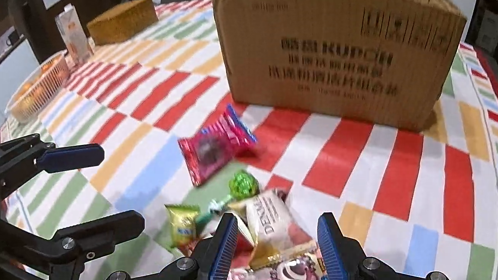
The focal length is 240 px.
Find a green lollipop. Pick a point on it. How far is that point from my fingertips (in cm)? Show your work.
Where the fingertips would meet: pixel (279, 220), depth ≈ 12.9 cm
Green lollipop: pixel (243, 184), depth ≈ 19.2 cm
Ahead = object depth - fingertip depth = 19.2 - 12.9 = 6.3 cm
Right of the fingertips ≈ -2.9 cm
Down from the fingertips ≈ -1.3 cm
Straight-line distance = √(ahead² + right² + down²) = √(6.3² + (-2.9)² + (-1.3)²) = 7.1 cm
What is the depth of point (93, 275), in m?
0.16
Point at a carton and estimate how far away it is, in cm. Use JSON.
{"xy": [357, 43], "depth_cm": 17.9}
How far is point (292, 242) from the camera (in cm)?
15.4
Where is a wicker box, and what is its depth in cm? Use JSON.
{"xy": [122, 21], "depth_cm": 47.8}
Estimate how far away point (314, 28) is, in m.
0.18
